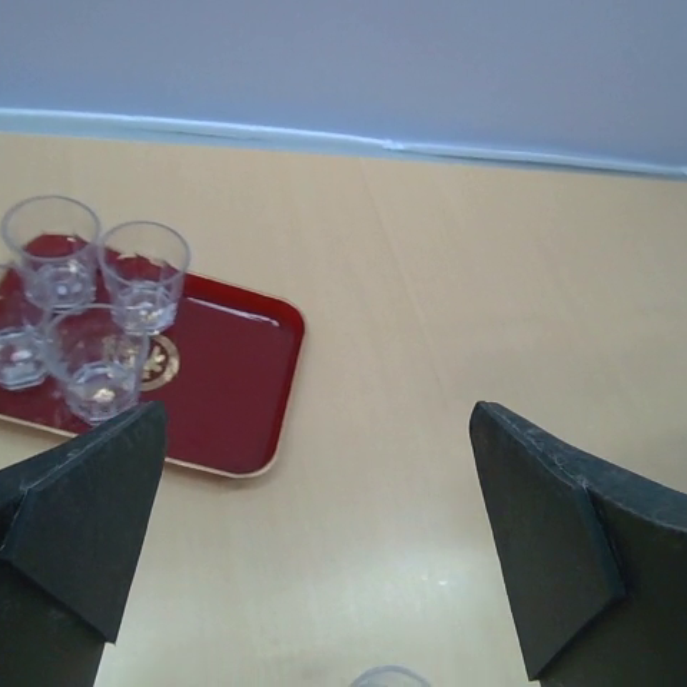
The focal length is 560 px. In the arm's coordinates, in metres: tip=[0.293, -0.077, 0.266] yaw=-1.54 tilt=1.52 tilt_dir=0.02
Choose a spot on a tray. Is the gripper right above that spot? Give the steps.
Tray: at (219, 368)
Going straight down, the gripper lands at: (227, 611)
Error right in the image ≈ -0.028 m
Error up in the image ≈ 0.177 m
Image right, in the arm's axes = (cos(yaw), sin(yaw)) = (cos(-1.54), sin(-1.54)) = (0.031, -1.000)
Image up, in the arm's axes = (-sin(yaw), cos(yaw)) = (1.000, 0.031)
Move = error right × image right + error up × image up = -0.028 × (0.031, -1.000) + 0.177 × (1.000, 0.031) = (0.176, 0.033) m
Goal = tip + move = (0.293, -0.077) + (0.176, 0.033) = (0.469, -0.044) m
Length of the move = √(0.176² + 0.033²) = 0.179 m
Lined up (within 0.02 m)? 0.179 ≥ 0.02, so no
